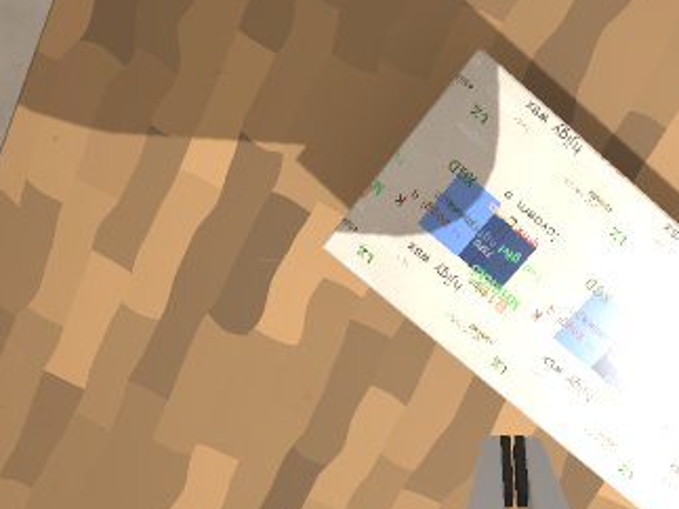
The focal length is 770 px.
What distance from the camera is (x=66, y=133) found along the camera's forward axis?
1.071 feet

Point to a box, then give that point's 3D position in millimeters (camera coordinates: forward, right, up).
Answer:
[610,324], at (229, 84, -22)

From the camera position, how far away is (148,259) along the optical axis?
1.077 feet

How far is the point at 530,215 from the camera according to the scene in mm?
229

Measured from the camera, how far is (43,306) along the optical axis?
0.34 meters

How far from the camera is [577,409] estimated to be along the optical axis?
236 millimetres

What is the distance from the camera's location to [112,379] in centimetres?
34.2

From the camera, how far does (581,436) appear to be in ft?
0.78
